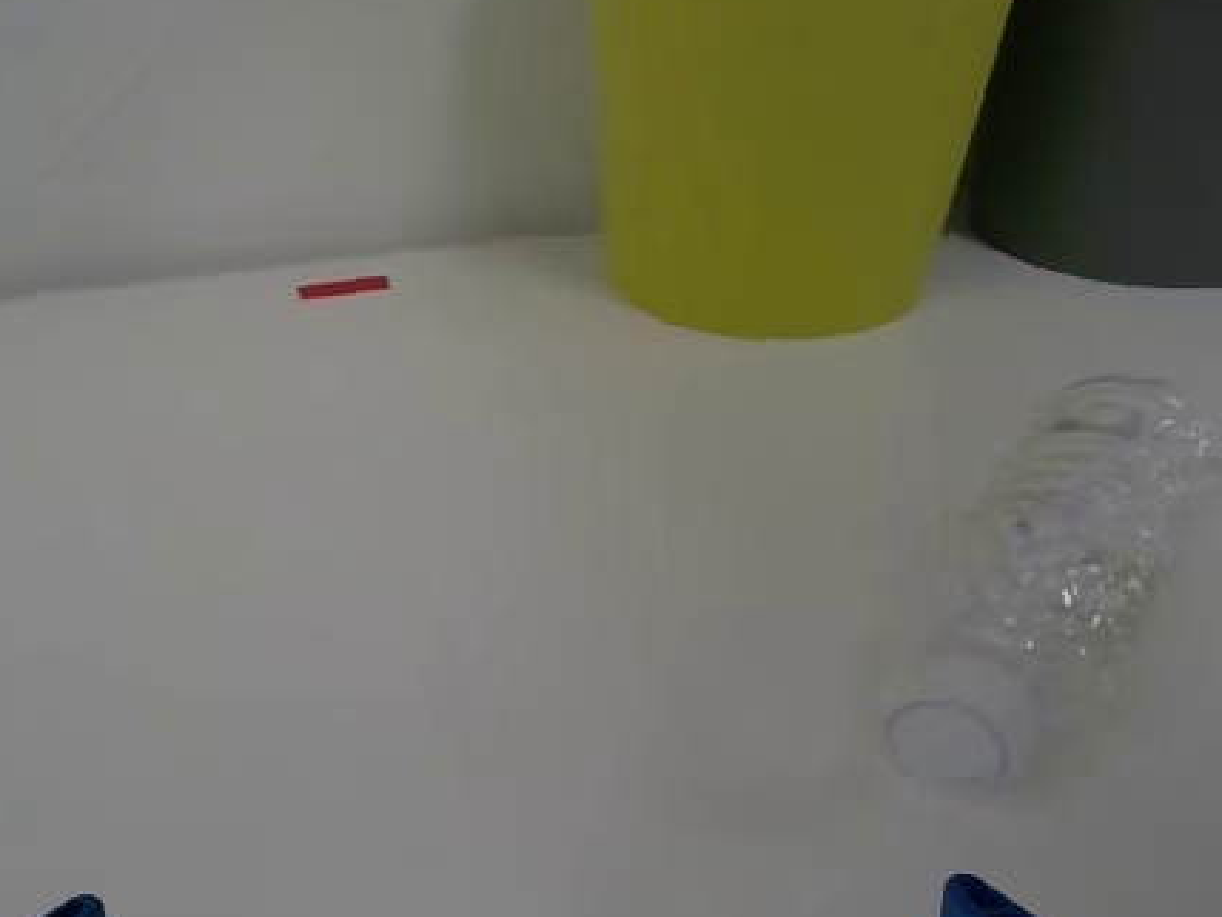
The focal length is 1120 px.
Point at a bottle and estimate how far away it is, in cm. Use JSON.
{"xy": [1066, 548], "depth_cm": 29.2}
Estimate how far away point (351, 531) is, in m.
0.40
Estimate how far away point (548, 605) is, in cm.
36.0
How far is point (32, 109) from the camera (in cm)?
52.1
